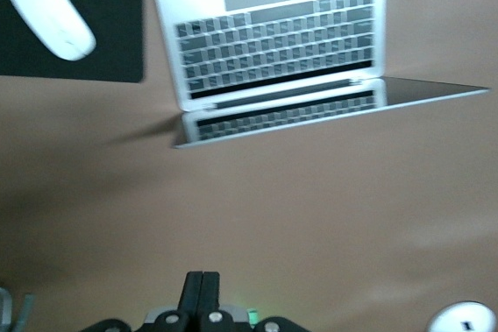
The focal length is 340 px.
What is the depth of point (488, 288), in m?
0.703
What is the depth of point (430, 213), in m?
0.614
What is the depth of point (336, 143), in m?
0.543
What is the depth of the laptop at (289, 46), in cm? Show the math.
Real size: about 31.2 cm
Edge pixels: (166, 46), (384, 46)
Size in pixels = 384 - 166 = 218 px
Distance = focal length * real size / size in pixels = 340 * 31.2 / 218 = 48.7 cm
